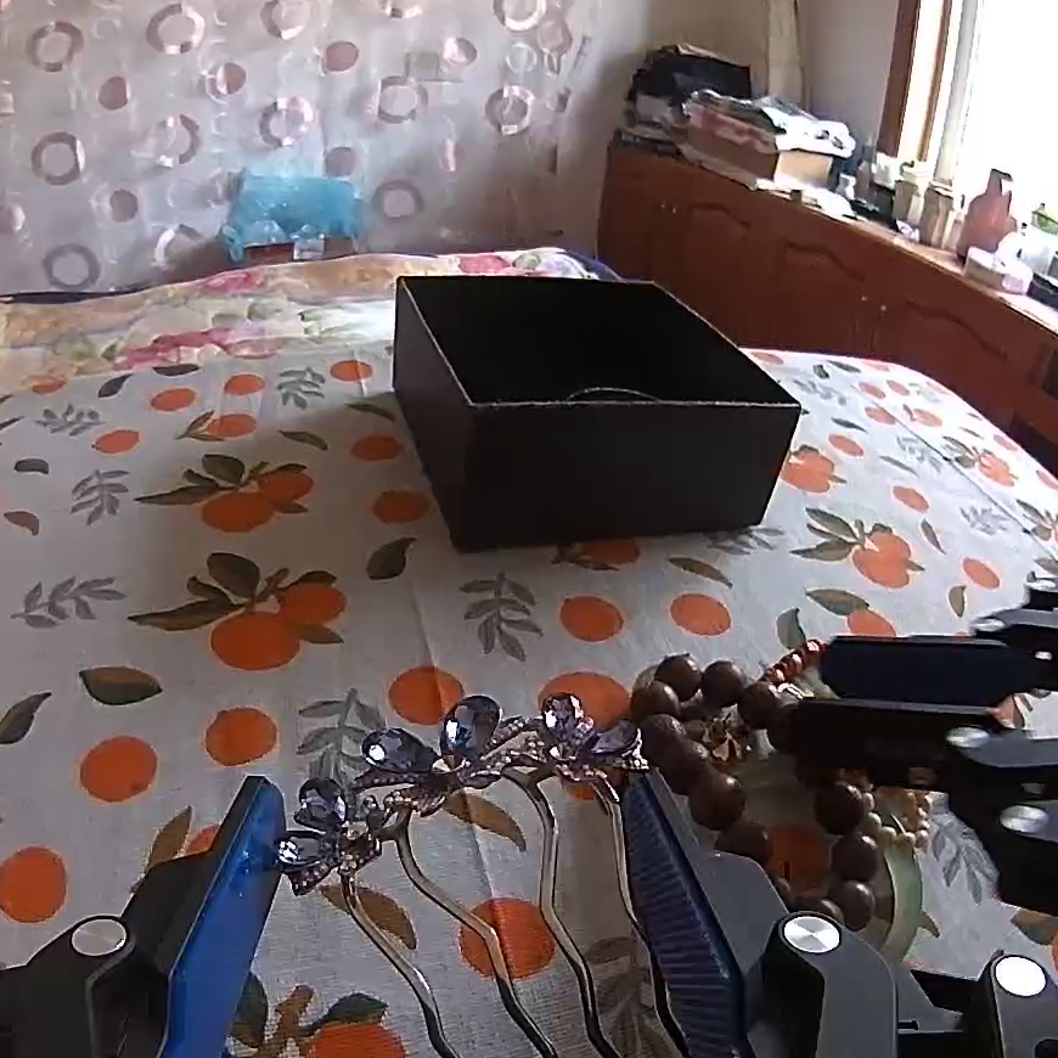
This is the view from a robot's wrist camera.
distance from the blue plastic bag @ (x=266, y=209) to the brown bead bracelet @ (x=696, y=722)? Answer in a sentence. I'd say 202.5 centimetres.
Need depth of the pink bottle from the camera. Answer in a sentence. That's 114.3 centimetres.
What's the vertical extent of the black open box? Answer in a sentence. Its top is 5.7 centimetres up.
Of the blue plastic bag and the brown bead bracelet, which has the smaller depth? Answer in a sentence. The brown bead bracelet is closest.
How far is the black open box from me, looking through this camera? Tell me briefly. Approximately 22.1 centimetres.
